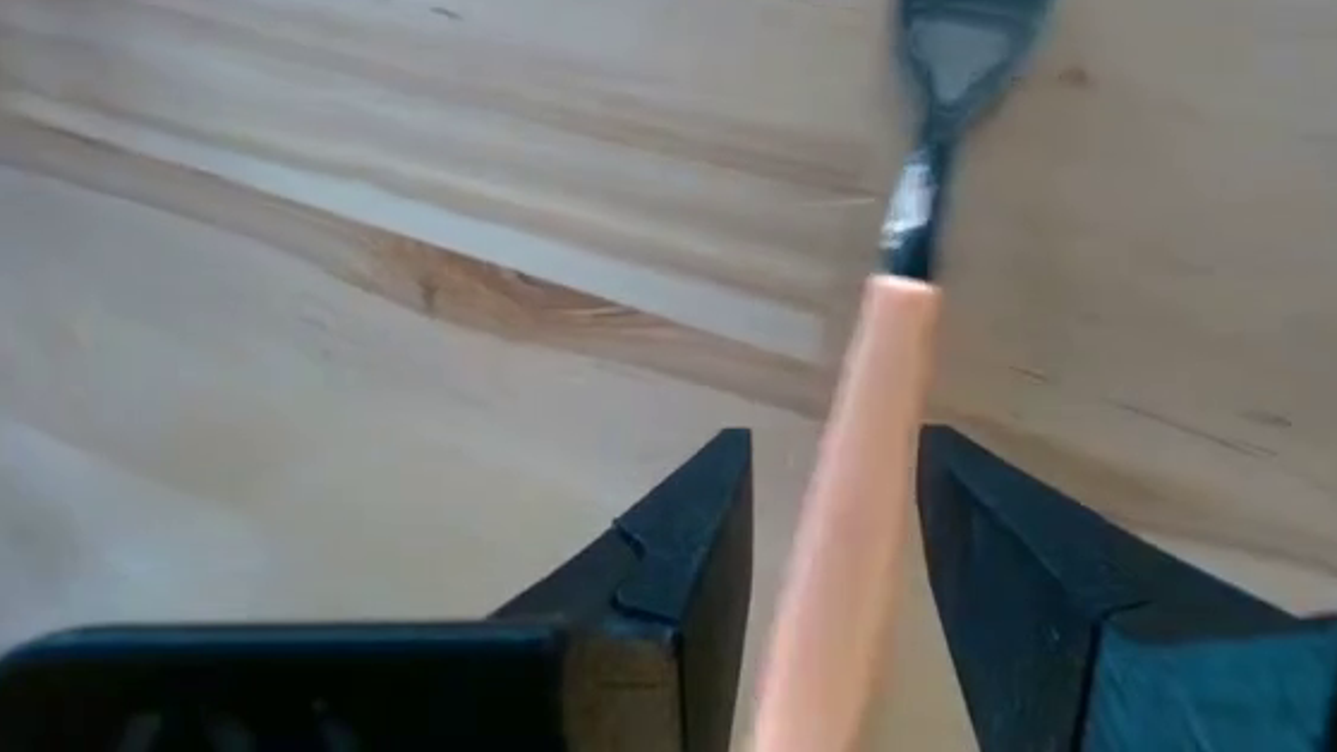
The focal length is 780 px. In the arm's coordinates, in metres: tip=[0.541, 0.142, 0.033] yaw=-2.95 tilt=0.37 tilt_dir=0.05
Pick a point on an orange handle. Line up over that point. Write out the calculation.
Orange handle: at (863, 444)
Going straight down, the gripper lands at: (888, 389)
Offset right in the image ≈ -0.004 m
Offset up in the image ≈ -0.009 m
Image right, in the arm's axes = (cos(yaw), sin(yaw)) = (cos(-2.95), sin(-2.95)) = (-0.982, -0.190)
Image up, in the arm's axes = (-sin(yaw), cos(yaw)) = (0.190, -0.982)
Move = offset right × image right + offset up × image up = -0.004 × (-0.982, -0.190) + (-0.009) × (0.190, -0.982) = (0.002, 0.010) m
Goal = tip + move = (0.541, 0.142) + (0.002, 0.010) = (0.543, 0.152) m
Distance to move = √(0.002² + 0.010²) = 0.010 m
Already lined up (within 0.02 m)? 0.010 < 0.02, so yes
